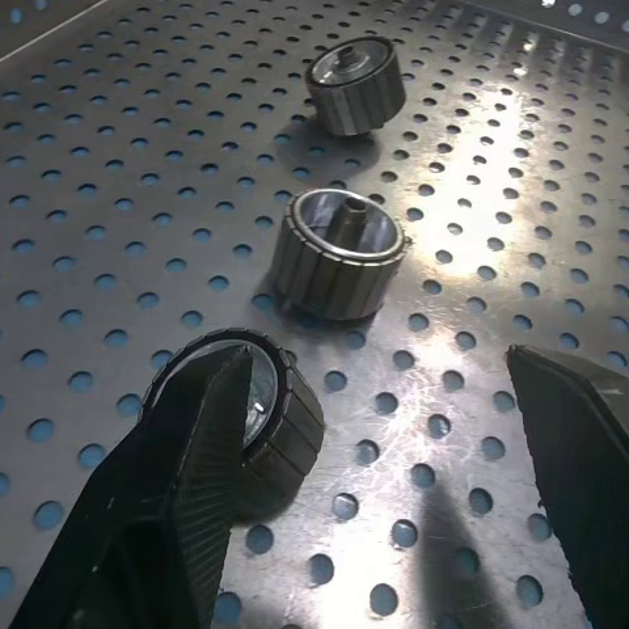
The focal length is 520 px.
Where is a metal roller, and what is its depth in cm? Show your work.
Position in the image: (354, 81)
Edges: (343, 44), (370, 130)
Apparent span = √((370 - 343)² + (130 - 44)²) = 90 px
Real span ≈ 3.2 cm
Depth = focal length × real span / apparent span = 520 × 3.2 / 90 = 18.5 cm
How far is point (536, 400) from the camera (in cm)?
9.7
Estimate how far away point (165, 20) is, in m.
0.25
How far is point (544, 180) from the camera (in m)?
0.20
